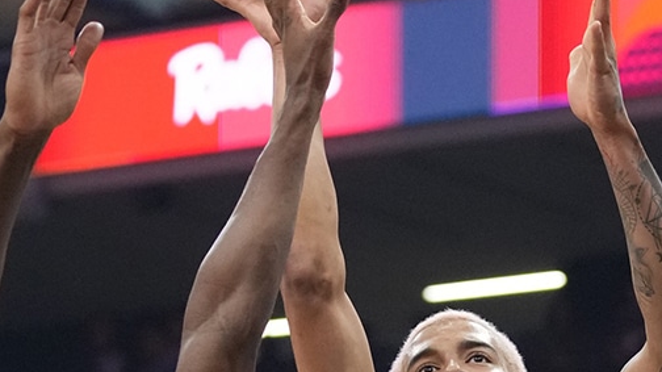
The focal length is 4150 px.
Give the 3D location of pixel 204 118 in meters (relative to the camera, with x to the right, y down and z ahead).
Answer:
(-0.74, -0.39, 24.20)

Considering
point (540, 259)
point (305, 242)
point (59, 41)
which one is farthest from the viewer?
point (540, 259)

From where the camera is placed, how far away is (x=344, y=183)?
28.1 m

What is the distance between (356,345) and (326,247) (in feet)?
0.67

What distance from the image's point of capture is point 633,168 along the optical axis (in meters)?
8.63

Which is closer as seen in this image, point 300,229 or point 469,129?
point 300,229

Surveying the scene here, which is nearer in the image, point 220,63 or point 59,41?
point 59,41

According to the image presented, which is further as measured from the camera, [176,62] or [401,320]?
[401,320]

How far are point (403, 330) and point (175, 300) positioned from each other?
1936 millimetres

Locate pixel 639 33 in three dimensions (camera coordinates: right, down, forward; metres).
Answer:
(1.64, -0.81, 22.11)

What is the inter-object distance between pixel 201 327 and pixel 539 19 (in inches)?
632

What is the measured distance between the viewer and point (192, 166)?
2481cm

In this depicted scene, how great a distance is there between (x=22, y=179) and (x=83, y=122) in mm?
19730

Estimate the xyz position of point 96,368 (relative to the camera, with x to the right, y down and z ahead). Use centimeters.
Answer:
(-171, 133, 3024)

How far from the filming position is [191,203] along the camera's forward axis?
28992mm

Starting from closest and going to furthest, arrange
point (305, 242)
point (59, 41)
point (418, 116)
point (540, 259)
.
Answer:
point (59, 41), point (305, 242), point (418, 116), point (540, 259)

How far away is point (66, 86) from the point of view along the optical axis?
5583 millimetres

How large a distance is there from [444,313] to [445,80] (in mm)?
14418

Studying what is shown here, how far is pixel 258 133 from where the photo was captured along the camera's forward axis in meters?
23.6

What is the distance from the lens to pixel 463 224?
29.6m

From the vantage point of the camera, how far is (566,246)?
30.0 meters

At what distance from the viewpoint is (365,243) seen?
30325 millimetres

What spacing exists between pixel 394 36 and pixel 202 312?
1685 centimetres
